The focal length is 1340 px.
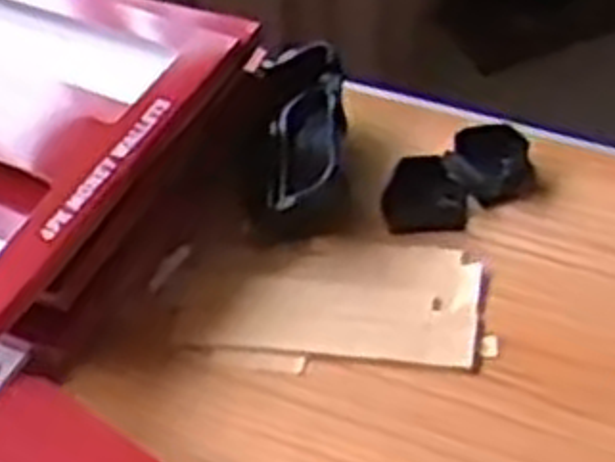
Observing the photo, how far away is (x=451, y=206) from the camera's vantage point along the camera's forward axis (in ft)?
2.067

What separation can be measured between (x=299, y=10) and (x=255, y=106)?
1.193m

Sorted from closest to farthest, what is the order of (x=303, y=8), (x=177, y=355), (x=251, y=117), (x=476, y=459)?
1. (x=476, y=459)
2. (x=177, y=355)
3. (x=251, y=117)
4. (x=303, y=8)

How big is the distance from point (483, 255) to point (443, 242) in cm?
2.1

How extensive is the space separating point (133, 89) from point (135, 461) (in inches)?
7.93

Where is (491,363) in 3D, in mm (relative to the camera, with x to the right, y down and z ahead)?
(78, 56, 564)

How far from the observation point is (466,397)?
0.552 metres

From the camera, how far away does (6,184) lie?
599 millimetres

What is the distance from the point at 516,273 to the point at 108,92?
0.679 feet

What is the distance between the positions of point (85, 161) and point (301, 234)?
11.3 centimetres

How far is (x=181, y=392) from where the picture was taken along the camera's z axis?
56.6cm

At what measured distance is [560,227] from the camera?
2.045ft

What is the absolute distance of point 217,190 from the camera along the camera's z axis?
26.19 inches

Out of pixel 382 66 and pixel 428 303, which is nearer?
pixel 428 303

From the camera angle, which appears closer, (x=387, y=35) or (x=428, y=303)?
(x=428, y=303)

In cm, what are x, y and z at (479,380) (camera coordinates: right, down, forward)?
(7.2, 6.2, 55.8)

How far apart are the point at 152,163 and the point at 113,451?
0.134m

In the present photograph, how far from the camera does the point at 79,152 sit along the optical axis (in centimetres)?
57.6

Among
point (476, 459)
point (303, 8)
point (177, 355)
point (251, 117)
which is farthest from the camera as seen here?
point (303, 8)

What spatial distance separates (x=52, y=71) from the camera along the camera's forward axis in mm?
639

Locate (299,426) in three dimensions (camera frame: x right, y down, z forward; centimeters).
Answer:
(-0.3, 8.0, 54.6)

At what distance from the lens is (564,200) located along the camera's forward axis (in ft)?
2.089
